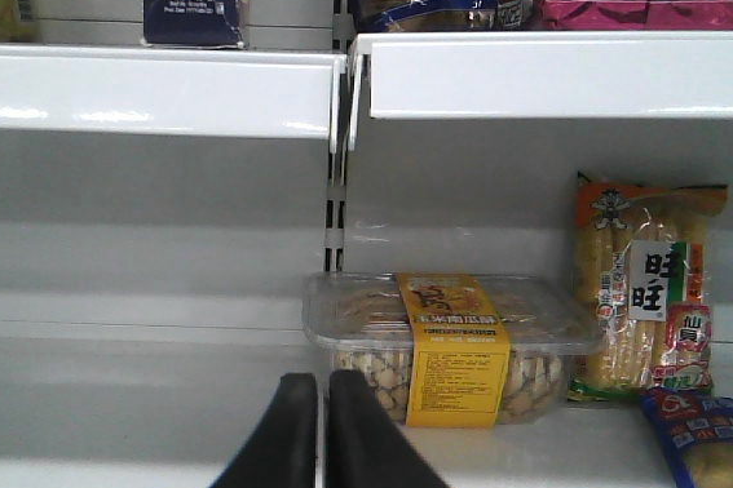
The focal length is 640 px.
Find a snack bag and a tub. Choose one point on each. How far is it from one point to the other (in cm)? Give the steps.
Snack bag: pixel (645, 294), depth ≈ 56.2 cm
Tub: pixel (449, 350), depth ≈ 48.8 cm
Difference across the image ≈ 18.9 cm
Depth difference = 56.2 − 48.8 = 7.4 cm
Distance = √(difference across the image² + depth difference²) = √(18.9² + 7.4²) = 20.3 cm
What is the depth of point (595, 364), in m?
0.56
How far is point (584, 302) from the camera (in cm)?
58.0
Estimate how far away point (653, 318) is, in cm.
56.0
